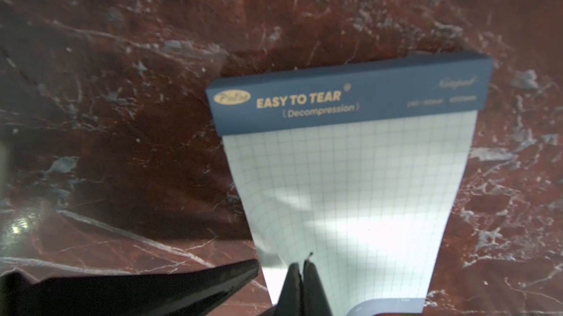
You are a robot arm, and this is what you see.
How far past the fingertips, in the pointing direction, is the top page @ [349, 193]?
Answer: 3.1 cm
Do we move right or left to line up with the top page @ [349, 193]?
Answer: right
